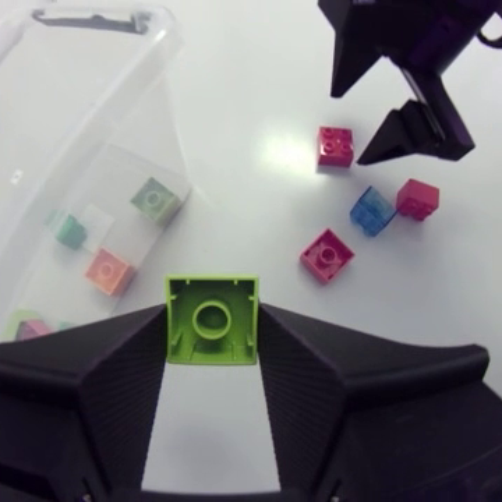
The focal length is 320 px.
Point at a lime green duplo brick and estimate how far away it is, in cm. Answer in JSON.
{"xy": [211, 301], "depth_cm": 10.2}
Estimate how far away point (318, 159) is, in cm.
27.1
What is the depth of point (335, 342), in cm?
5.8
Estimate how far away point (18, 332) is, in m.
0.14
